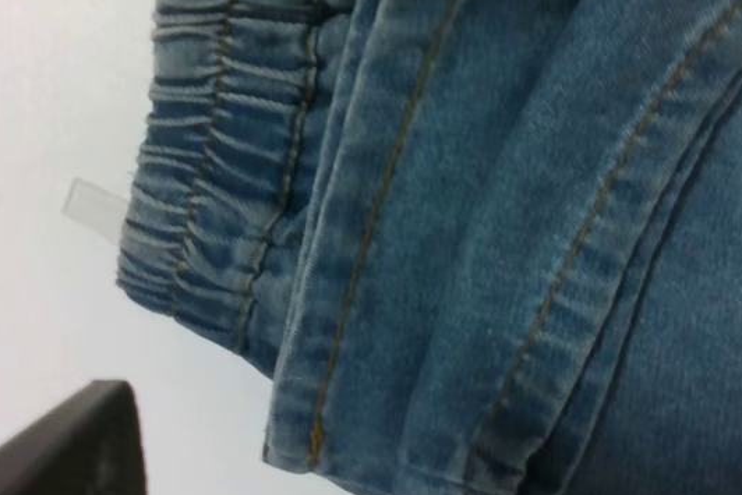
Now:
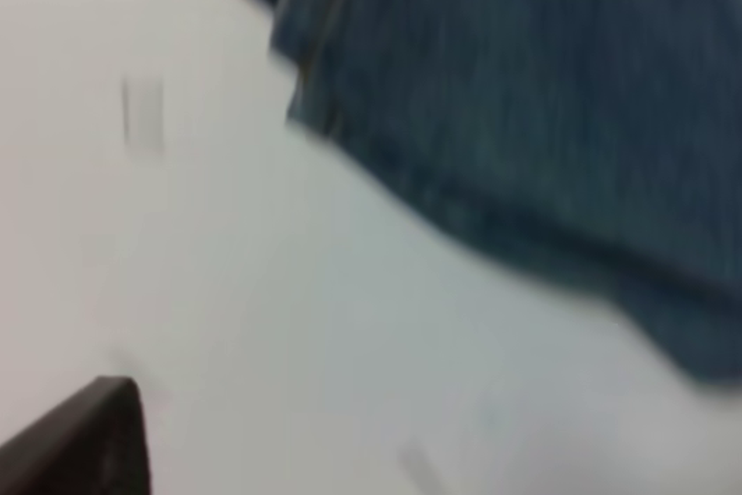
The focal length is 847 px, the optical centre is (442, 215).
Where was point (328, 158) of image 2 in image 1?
[321, 480]
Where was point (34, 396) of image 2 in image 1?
out of view
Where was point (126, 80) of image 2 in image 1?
hidden
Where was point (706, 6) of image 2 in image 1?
[725, 282]
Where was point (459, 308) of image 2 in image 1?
out of view
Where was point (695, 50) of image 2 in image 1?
[721, 339]
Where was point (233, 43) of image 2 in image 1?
[192, 378]
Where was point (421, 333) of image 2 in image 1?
out of view
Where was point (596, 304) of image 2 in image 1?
out of view
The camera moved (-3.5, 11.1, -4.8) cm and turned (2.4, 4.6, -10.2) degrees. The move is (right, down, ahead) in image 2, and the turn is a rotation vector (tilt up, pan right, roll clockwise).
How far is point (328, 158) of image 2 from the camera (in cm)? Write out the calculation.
Same point in image 1: (321, 480)
Lens distortion: small
With the camera's turn undone = (321, 480) rotated by (-2.4, -4.6, 10.2) degrees = (199, 492)
Shift in y = 492 − 158 = 334 px
Pixels from centre = 492 − 215 = 277 px
Depth = (focal length × move down − pixels from centre × move ahead) ÷ shift = (847 × 11.1 − 277 × (-4.8)) ÷ 334 = (9401.7 − (-1329.6)) ÷ 334 = 10731.3 ÷ 334 = 32.1 cm
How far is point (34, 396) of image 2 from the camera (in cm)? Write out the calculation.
Same point in image 1: out of view, so can't triangulate
Estimated depth ≈ 34.7 cm
